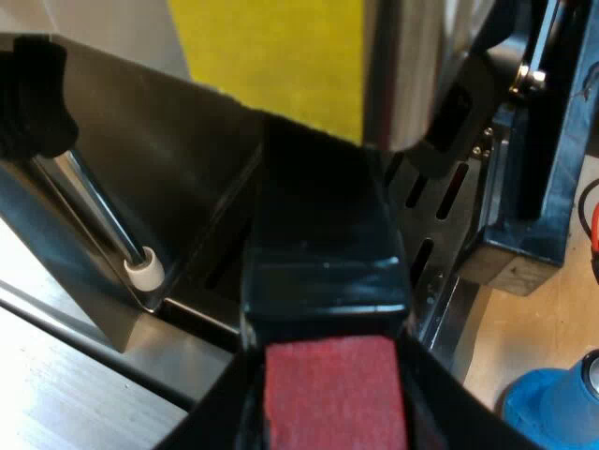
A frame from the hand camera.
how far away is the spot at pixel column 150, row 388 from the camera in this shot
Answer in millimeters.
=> 235 millimeters.
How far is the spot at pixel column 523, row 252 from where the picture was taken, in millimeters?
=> 127 millimeters.
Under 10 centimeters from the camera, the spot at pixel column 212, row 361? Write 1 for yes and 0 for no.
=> 0
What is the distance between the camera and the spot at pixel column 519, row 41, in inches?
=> 5.1 inches.
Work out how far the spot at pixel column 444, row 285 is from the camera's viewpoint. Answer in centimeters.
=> 24.8 centimeters.
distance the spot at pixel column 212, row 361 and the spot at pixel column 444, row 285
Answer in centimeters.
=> 10.4 centimeters.
